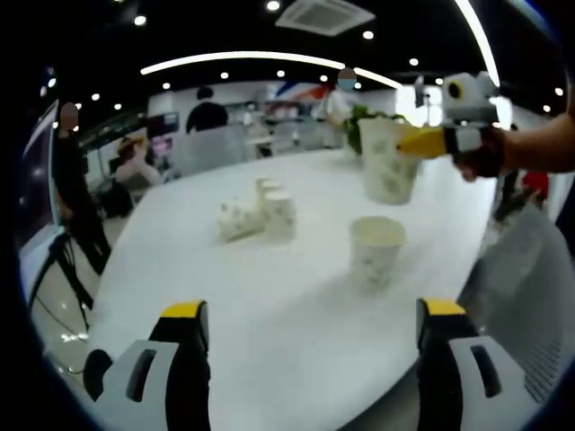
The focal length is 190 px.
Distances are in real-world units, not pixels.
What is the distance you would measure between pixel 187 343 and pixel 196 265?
27.1 cm

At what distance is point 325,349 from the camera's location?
168 millimetres

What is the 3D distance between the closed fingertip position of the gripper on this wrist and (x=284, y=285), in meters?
0.139

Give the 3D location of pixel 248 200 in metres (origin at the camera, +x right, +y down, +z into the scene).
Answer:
(-0.116, -0.041, 0.367)

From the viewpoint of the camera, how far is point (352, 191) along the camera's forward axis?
57.7 cm

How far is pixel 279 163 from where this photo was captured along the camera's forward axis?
3.242 feet

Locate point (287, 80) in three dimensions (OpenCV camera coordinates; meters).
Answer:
(-0.593, -4.188, 4.547)

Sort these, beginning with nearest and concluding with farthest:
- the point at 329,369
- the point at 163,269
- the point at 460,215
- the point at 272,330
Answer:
the point at 329,369 → the point at 272,330 → the point at 163,269 → the point at 460,215

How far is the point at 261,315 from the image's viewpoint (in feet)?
0.687

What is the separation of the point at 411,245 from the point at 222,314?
33.3cm

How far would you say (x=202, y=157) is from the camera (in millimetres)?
992

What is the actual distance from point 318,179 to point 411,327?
0.604m

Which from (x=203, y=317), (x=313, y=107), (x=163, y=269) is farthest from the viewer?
(x=313, y=107)

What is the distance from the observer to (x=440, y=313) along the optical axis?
0.075 metres

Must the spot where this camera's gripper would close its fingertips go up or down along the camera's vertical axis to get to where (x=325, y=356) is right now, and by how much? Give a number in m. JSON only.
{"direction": "down", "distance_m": 0.089}

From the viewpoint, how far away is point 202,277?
0.865 feet

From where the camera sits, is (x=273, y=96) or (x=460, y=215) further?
(x=273, y=96)

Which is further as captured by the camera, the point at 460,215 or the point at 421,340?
the point at 460,215

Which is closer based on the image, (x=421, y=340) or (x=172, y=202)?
(x=421, y=340)

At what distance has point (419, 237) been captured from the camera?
34.1cm

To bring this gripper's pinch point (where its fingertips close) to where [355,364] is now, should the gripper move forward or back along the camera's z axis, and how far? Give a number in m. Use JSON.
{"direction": "forward", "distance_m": 0.025}

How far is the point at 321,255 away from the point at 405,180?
192mm

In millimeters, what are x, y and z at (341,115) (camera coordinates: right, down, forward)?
(301, -911, 1452)

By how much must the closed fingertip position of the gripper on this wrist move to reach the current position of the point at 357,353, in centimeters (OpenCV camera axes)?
(5.5, 8.8, 3.6)

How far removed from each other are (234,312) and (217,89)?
5519 mm

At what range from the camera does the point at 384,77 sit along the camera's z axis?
398.5 cm

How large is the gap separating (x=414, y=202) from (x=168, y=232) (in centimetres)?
67.7
